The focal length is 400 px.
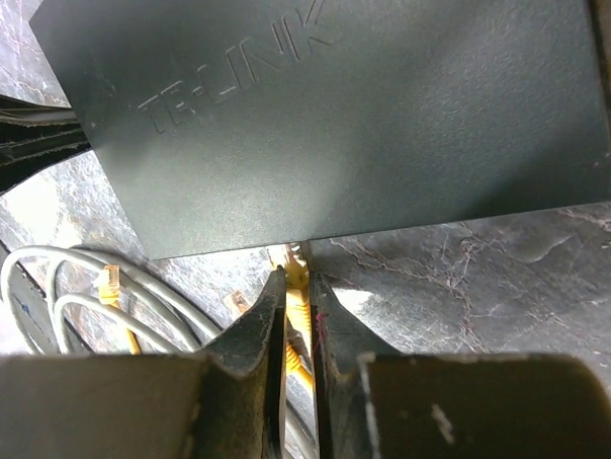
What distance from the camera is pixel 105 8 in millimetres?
116

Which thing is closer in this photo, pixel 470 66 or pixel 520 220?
pixel 470 66

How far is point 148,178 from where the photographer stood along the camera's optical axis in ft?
0.466

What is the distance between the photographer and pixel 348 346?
0.080 metres

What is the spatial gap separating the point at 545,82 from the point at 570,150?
1.3 centimetres

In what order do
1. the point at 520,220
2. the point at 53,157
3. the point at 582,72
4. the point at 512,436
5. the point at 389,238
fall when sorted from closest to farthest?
1. the point at 512,436
2. the point at 582,72
3. the point at 520,220
4. the point at 389,238
5. the point at 53,157

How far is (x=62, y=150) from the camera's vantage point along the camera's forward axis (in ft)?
0.504

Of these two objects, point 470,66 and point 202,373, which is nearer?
point 202,373

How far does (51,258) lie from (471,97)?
0.319 metres

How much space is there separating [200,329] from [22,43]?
0.575 ft

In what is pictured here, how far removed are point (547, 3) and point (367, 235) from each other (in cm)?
8.1

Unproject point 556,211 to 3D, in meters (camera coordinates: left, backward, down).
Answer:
(-0.062, -0.097, -0.004)

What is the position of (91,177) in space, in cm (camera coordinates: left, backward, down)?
(11.9, -21.9, -2.9)

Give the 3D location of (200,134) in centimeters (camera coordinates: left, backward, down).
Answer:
(3.1, -11.8, -2.8)

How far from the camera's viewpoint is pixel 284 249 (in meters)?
0.150

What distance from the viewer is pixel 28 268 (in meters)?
0.357

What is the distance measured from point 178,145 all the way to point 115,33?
3.7 centimetres

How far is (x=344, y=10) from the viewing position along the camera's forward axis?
0.079m

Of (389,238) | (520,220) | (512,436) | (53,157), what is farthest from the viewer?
(53,157)

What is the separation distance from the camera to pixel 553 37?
0.211ft

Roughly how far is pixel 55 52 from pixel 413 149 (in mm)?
133

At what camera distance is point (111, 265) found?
0.211 m

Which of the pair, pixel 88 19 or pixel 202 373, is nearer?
pixel 202 373
